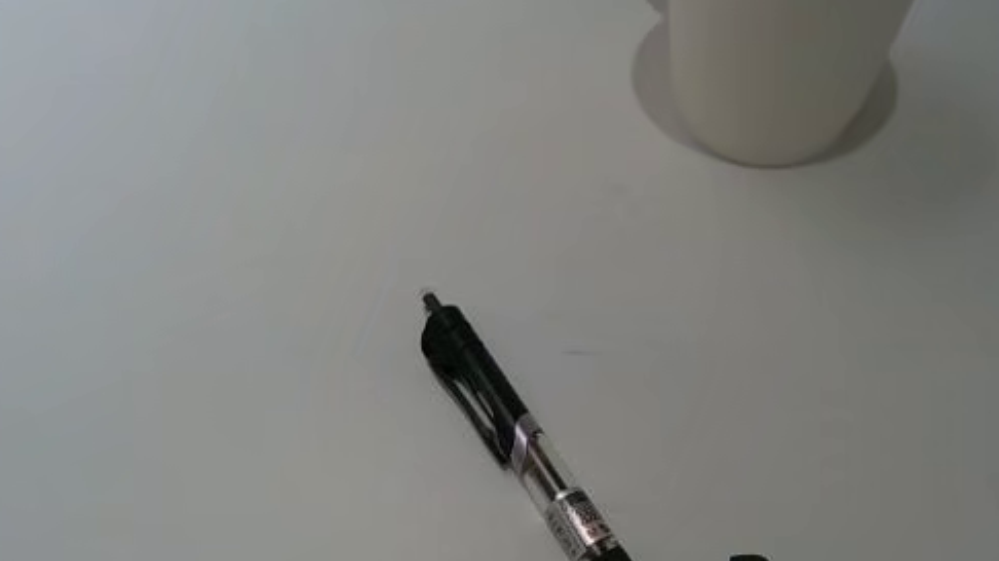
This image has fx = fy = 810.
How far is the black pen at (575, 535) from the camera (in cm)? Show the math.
Physical span: about 1.4 cm
Edge pixels: (560, 546), (602, 517)
Apparent span = sqrt((602 - 560)^2 + (546 - 517)^2) = 51 px
Distance = focal length * physical span / apparent span = 810 * 1.4 / 51 = 22.2 cm
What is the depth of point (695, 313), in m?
0.262
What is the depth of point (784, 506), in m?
0.225
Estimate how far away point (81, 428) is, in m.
0.252
